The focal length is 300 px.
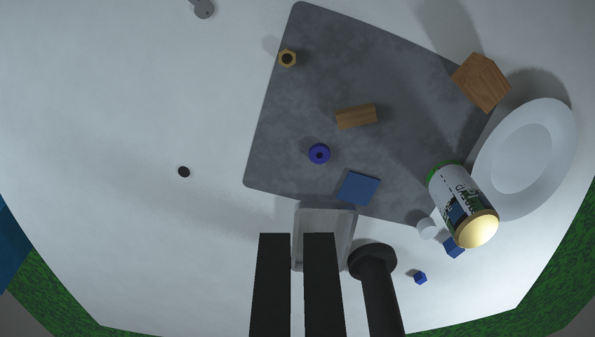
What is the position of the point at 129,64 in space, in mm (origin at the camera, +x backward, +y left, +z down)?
(-329, 215, -134)

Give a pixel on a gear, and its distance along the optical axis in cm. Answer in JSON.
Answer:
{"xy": [317, 149], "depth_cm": 38.8}

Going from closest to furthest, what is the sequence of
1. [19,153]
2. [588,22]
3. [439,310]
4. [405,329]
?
[588,22]
[19,153]
[439,310]
[405,329]

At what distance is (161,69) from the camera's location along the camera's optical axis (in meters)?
0.336

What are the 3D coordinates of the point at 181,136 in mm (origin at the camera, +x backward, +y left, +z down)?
(-387, 158, -43)

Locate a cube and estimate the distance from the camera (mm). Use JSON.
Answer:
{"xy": [481, 81], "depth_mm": 292}

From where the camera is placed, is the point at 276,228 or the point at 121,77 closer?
the point at 121,77

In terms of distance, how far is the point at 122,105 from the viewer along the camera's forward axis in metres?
0.359

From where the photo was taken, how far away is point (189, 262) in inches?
20.91

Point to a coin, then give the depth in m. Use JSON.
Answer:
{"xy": [184, 171], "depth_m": 0.415}

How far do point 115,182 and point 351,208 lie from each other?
0.380 meters

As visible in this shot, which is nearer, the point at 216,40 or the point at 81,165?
the point at 216,40

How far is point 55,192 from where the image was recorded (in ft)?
1.460

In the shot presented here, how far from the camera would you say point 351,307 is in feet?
2.011

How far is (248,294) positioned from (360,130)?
16.29 inches

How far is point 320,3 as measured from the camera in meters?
0.297

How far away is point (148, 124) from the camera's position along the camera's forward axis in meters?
0.376

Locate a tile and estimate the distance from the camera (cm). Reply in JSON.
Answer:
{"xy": [358, 188], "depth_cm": 42.7}

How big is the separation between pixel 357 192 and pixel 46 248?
2.408ft

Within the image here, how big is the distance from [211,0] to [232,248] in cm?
39.2

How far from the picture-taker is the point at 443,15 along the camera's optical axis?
29.7cm

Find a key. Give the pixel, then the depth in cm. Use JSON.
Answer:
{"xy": [202, 8], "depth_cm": 29.5}

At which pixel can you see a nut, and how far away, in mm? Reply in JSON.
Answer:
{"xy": [285, 63], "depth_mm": 328}
